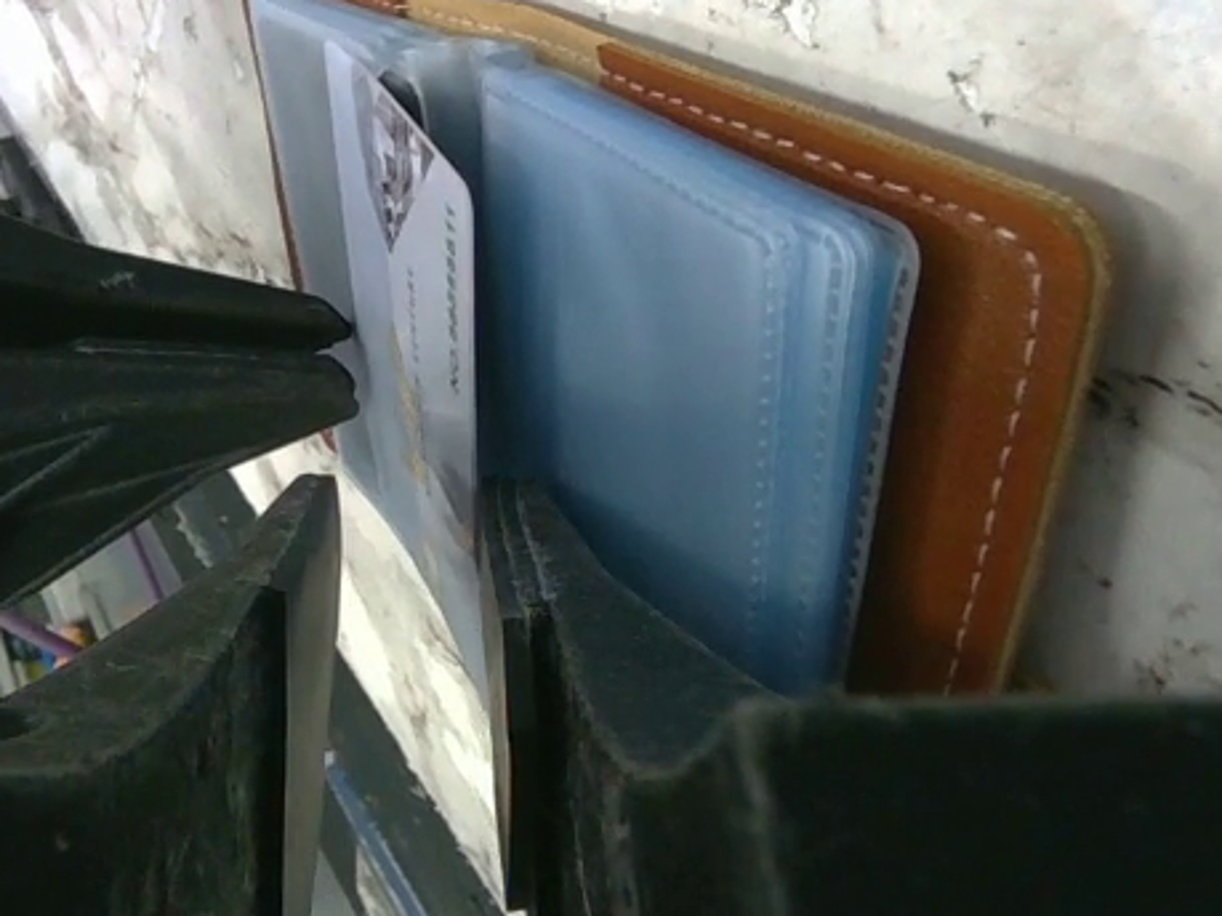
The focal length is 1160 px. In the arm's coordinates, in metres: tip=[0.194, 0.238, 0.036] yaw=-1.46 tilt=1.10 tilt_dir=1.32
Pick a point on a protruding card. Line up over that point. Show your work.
Protruding card: pixel (427, 318)
Going straight down, the gripper lands at: (468, 474)
Offset right in the image ≈ -0.010 m
Offset up in the image ≈ 0.018 m
Image right, in the arm's axes = (cos(yaw), sin(yaw)) = (cos(-1.46), sin(-1.46)) = (0.111, -0.994)
Image up, in the arm's axes = (-sin(yaw), cos(yaw)) = (0.994, 0.111)
Move = offset right × image right + offset up × image up = -0.010 × (0.111, -0.994) + 0.018 × (0.994, 0.111) = (0.017, 0.012) m
Goal = tip + move = (0.194, 0.238) + (0.017, 0.012) = (0.211, 0.250) m
Length of the move = √(0.017² + 0.012²) = 0.021 m
Lined up before the move (within 0.02 m)? 0.021 ≥ 0.02, so no
